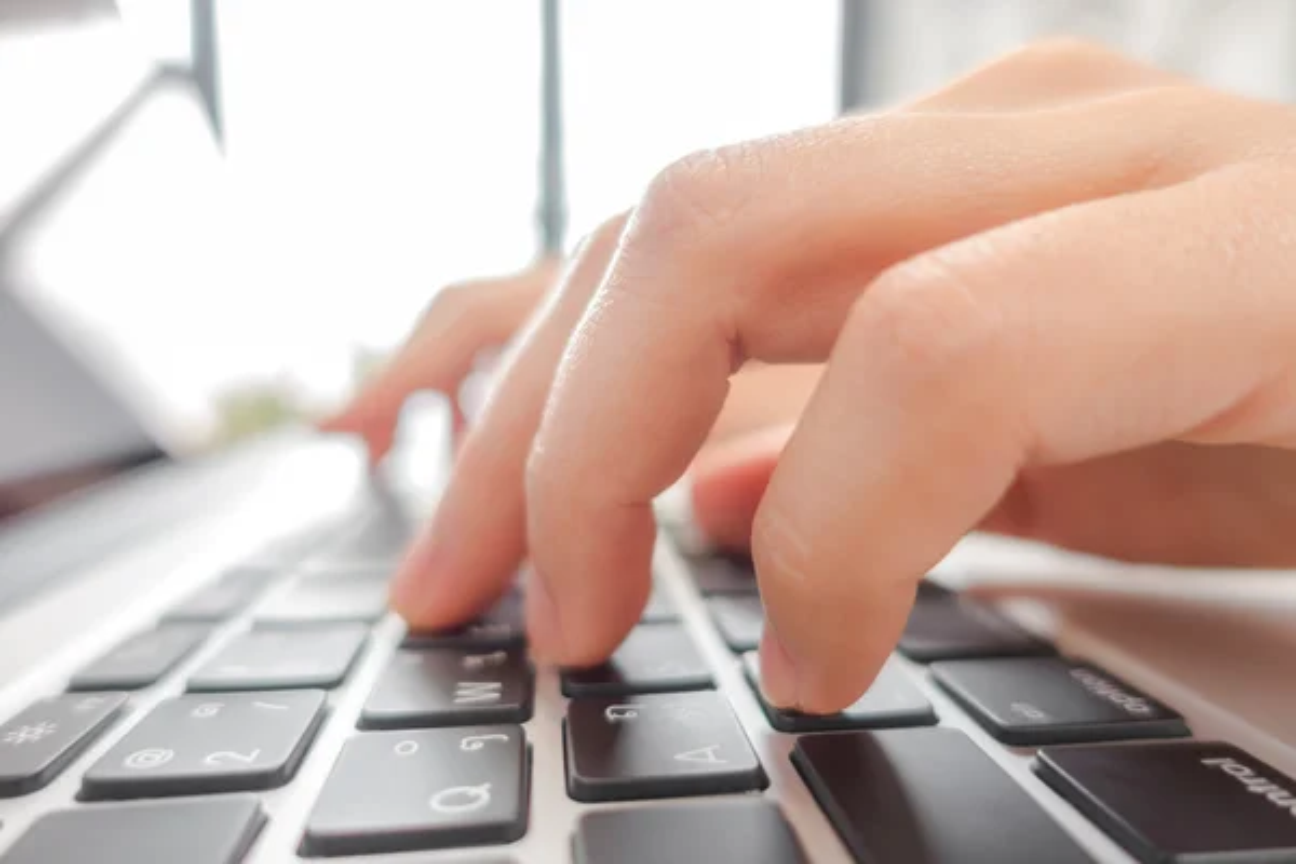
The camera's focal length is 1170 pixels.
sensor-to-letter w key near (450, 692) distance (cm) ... 11
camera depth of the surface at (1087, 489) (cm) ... 14
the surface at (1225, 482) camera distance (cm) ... 14
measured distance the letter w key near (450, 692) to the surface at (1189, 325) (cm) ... 7
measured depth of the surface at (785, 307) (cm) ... 11
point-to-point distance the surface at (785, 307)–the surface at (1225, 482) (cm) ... 6
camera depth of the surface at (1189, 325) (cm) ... 9
